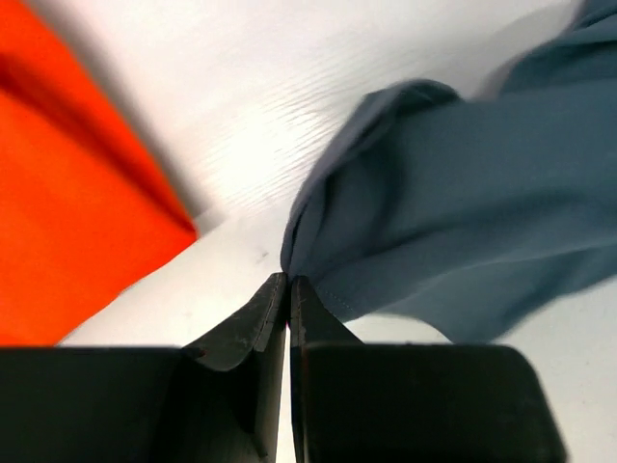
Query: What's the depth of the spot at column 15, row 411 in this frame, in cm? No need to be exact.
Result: It's roughly 3 cm from the lens.
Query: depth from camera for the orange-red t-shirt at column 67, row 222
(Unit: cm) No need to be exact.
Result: The orange-red t-shirt at column 67, row 222 sits about 26 cm away.
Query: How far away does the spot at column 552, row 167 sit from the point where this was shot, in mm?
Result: It's roughly 240 mm from the lens.
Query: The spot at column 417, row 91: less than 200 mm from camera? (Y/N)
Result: N
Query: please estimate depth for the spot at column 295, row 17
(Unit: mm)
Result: The depth is 262 mm.
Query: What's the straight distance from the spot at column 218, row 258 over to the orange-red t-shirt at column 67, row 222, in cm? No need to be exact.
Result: 11 cm or so.
